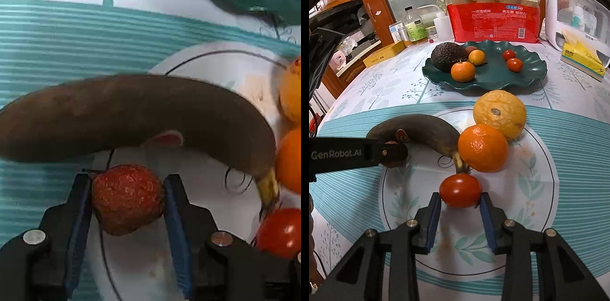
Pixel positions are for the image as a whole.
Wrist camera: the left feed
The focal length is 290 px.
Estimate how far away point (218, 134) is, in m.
0.123
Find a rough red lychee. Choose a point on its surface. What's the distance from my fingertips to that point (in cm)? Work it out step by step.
Where the fingertips would meet: pixel (122, 186), depth ~ 13.1 cm
Rough red lychee: pixel (127, 199), depth ~ 10.4 cm
Forward = object depth - fingertip depth = 10.4 - 13.1 = -2.7 cm
Right of the fingertips ~ 0.2 cm
Down from the fingertips ~ -0.2 cm
Distance = sqrt(forward**2 + right**2 + down**2) = sqrt((-2.7)**2 + 0.2**2 + (-0.2)**2) = 2.7 cm
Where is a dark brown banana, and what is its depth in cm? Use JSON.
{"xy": [124, 117], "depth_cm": 11.0}
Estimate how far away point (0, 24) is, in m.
0.139
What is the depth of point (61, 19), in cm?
14.8
